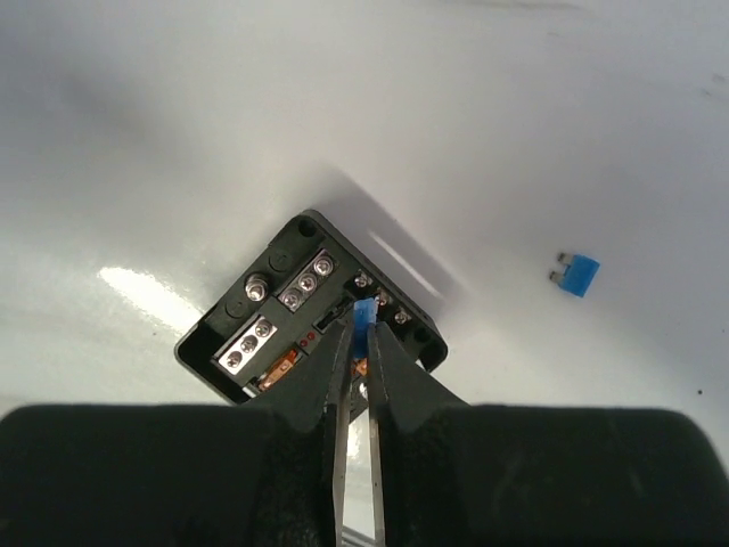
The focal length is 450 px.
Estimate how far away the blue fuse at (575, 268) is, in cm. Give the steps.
True size ~ 1.8 cm
Edge pixels: (564, 290), (582, 255)
Size in the image = sqrt((582 - 564)**2 + (290 - 255)**2) = 39 px
Distance from the camera = focal length * true size / size in the image = 450 * 1.8 / 39 = 20.8 cm
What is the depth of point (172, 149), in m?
0.201
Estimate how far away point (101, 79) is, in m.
0.193
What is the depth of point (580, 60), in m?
0.196
